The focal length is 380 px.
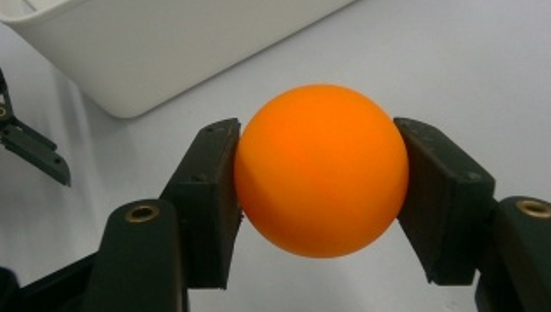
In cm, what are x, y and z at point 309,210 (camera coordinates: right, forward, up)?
(0.7, 7.4, -1.1)

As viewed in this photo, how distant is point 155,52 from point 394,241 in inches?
6.62

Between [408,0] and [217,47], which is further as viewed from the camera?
[408,0]

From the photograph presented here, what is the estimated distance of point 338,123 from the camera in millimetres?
77

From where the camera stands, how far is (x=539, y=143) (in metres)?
0.197

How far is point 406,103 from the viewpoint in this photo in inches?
8.86

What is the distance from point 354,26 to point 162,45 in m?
0.131

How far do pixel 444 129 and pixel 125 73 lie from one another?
7.34 inches

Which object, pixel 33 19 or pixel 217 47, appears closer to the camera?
pixel 33 19

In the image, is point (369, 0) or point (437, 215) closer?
point (437, 215)

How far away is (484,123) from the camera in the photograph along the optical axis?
208 mm

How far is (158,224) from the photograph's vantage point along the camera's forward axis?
2.58 inches

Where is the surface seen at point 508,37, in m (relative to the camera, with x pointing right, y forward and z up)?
(0.149, 0.234, 0.076)

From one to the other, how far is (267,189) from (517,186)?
0.168 meters

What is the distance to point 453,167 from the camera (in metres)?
0.071

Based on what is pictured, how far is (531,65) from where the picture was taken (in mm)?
221

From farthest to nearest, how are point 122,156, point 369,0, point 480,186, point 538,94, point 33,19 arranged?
point 369,0
point 122,156
point 538,94
point 33,19
point 480,186

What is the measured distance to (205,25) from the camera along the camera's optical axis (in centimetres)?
22.2

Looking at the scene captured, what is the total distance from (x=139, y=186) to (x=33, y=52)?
0.177 meters

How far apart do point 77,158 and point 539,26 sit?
313mm

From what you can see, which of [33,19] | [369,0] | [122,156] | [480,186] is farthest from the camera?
[369,0]

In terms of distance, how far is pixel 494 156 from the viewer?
19.8 cm

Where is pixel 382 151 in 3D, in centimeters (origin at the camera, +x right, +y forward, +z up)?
(2.2, 7.7, 0.1)
